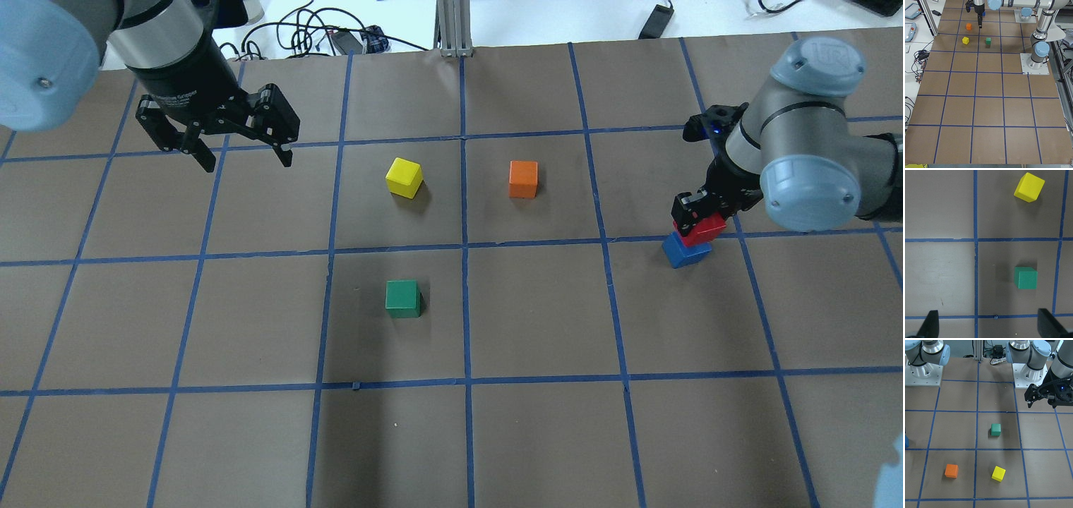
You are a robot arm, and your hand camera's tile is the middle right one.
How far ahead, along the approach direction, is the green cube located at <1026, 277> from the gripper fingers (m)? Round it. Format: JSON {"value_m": 0.27}
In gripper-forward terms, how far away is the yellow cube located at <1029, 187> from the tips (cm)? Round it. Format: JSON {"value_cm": 25}
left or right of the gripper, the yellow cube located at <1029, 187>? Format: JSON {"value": "right"}
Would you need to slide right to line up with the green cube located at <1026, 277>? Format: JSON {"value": true}
